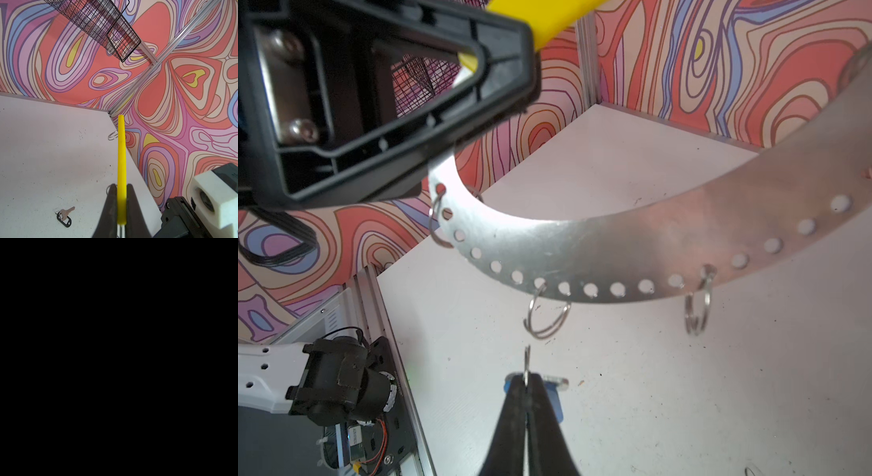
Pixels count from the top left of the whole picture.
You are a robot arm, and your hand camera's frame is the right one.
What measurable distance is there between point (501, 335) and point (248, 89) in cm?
40.8

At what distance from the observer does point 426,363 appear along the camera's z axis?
0.42 m

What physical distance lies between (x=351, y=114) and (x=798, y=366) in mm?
460

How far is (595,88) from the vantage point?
767mm

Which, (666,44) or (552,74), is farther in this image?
(552,74)

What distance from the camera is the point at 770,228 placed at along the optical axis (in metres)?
0.08

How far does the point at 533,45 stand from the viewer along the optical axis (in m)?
0.07

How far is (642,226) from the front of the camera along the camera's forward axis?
0.08m

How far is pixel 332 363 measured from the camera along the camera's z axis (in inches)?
11.57

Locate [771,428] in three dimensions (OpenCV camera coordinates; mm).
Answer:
(225, 186, 311)

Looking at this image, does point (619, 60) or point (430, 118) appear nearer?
point (430, 118)

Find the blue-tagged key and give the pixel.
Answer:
(555,402)

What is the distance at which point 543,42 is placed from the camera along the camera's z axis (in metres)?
0.07

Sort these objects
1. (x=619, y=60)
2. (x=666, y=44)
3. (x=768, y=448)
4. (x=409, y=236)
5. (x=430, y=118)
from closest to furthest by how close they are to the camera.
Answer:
(x=430, y=118), (x=768, y=448), (x=666, y=44), (x=409, y=236), (x=619, y=60)

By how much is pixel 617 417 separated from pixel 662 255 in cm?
32.8

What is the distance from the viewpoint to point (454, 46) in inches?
2.82

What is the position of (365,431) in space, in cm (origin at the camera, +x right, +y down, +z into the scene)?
(-28.6, 27.2, 36.8)

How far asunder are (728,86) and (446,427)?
2.383 ft
